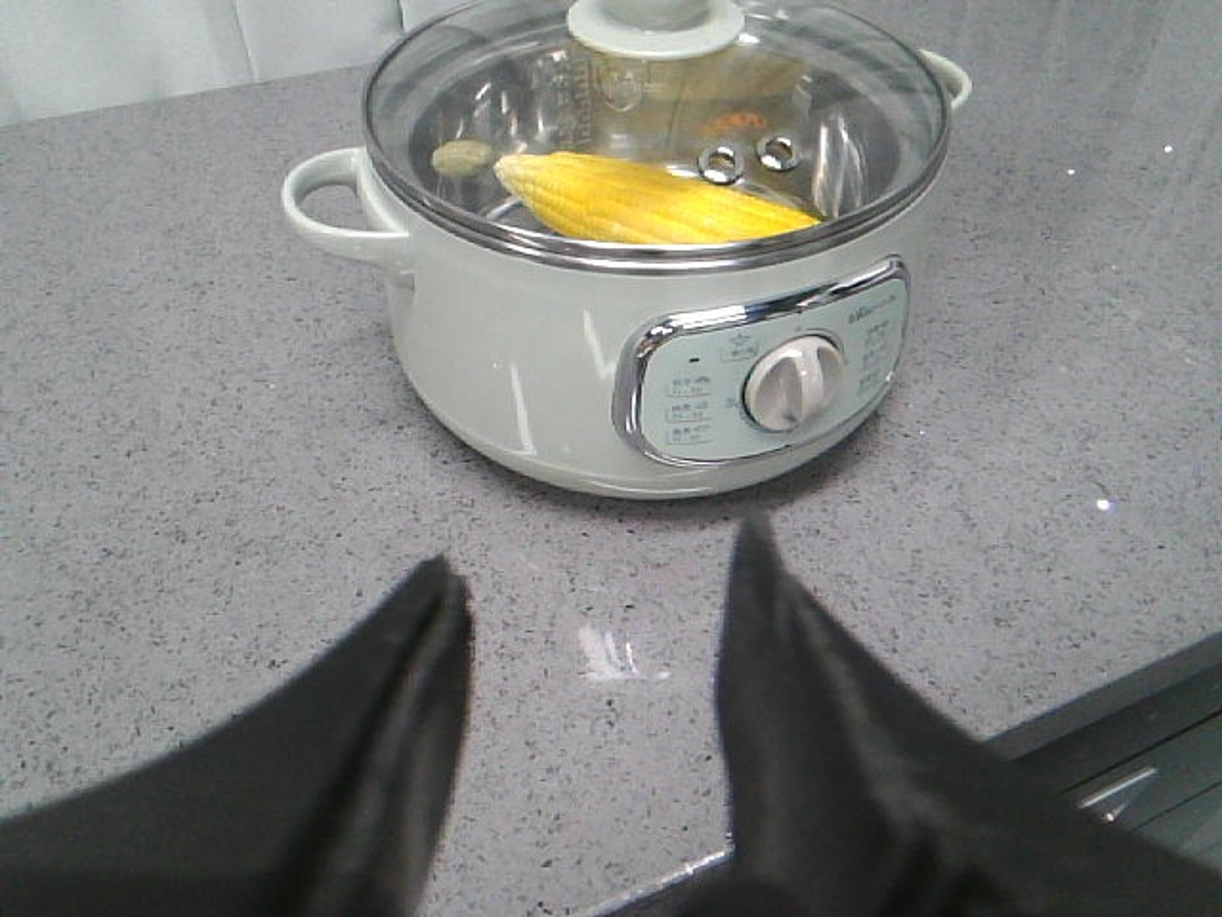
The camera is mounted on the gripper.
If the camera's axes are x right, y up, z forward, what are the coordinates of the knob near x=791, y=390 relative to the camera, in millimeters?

[64, 9, 333]

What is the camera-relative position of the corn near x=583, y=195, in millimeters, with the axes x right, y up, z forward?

[-14, 101, 430]

